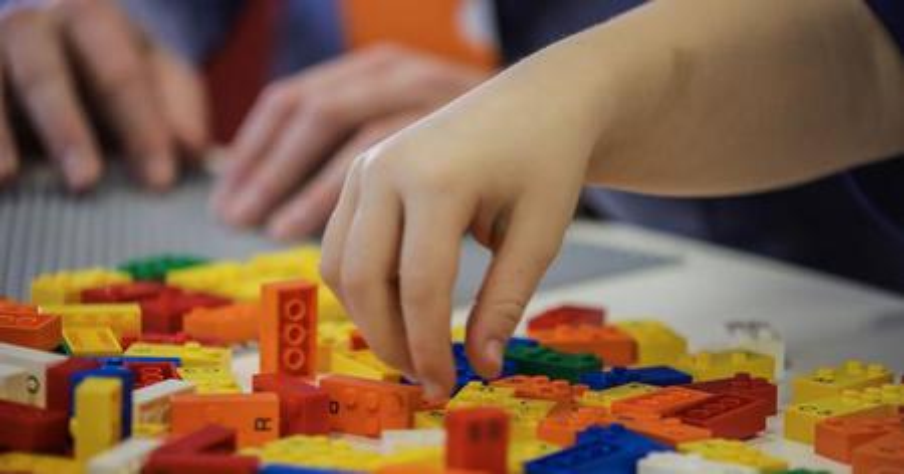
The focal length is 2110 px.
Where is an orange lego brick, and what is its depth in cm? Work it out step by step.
Location: (230, 414)
Opposite edges: (171, 410), (278, 420)
Size in pixels = sqrt((278 - 171)^2 + (420 - 410)^2) = 107 px
Actual size ≈ 2.9 cm
Distance = focal length * actual size / size in pixels = 2110 * 2.9 / 107 = 57.2 cm
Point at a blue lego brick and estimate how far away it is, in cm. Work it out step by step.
Location: (635, 376)
Opposite edges: (581, 378), (690, 376)
Size in pixels = sqrt((690 - 581)^2 + (378 - 376)^2) = 109 px
Actual size ≈ 3.3 cm
Distance = focal length * actual size / size in pixels = 2110 * 3.3 / 109 = 63.9 cm
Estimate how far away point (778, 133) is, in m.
0.694
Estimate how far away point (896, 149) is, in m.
0.737
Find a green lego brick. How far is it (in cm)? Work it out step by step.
Location: (159, 266)
Opposite edges: (121, 270), (205, 260)
Size in pixels = sqrt((205 - 121)^2 + (270 - 260)^2) = 85 px
Actual size ≈ 3.1 cm
Distance = focal length * actual size / size in pixels = 2110 * 3.1 / 85 = 77.0 cm
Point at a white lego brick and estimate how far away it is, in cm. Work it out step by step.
Location: (410, 438)
Opposite edges: (380, 440), (444, 436)
Size in pixels = sqrt((444 - 380)^2 + (440 - 436)^2) = 64 px
Actual size ≈ 1.8 cm
Distance = focal length * actual size / size in pixels = 2110 * 1.8 / 64 = 59.3 cm
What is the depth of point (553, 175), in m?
0.590
